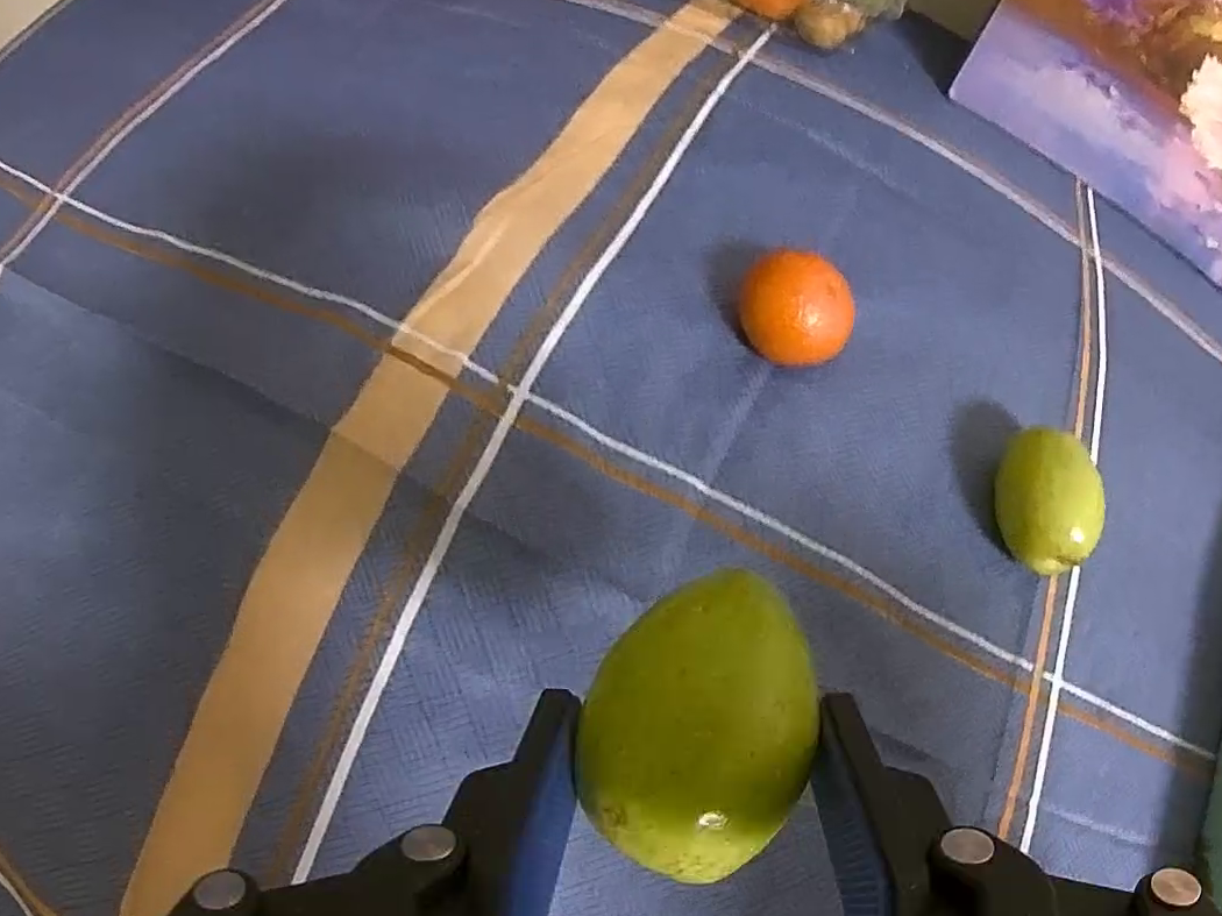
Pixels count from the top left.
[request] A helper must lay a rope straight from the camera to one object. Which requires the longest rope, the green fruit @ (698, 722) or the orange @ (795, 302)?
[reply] The orange.
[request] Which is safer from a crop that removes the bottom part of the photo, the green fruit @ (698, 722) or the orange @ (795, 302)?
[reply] The orange.
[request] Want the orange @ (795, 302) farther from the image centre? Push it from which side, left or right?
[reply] Left.
